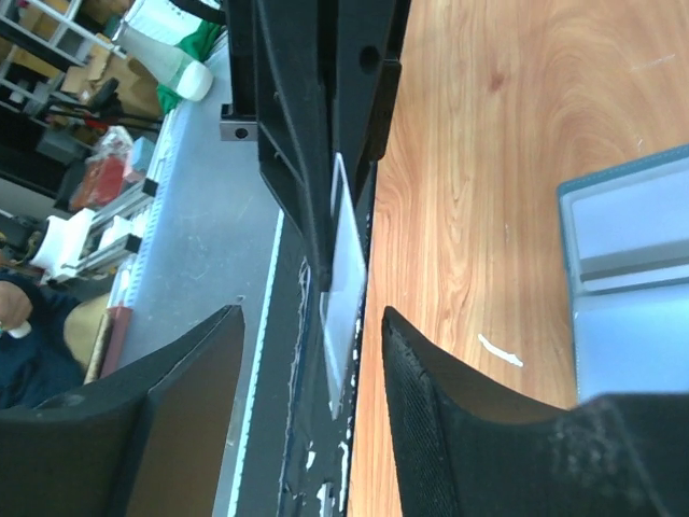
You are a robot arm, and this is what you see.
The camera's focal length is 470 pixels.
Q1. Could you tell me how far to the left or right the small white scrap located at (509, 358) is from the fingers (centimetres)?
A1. Measured left/right from the fingertips, the small white scrap located at (509, 358) sits 11.4 cm to the right.

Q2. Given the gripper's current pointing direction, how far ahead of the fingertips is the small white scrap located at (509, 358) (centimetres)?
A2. In the gripper's forward direction, the gap from the tips to the small white scrap located at (509, 358) measures 5.0 cm.

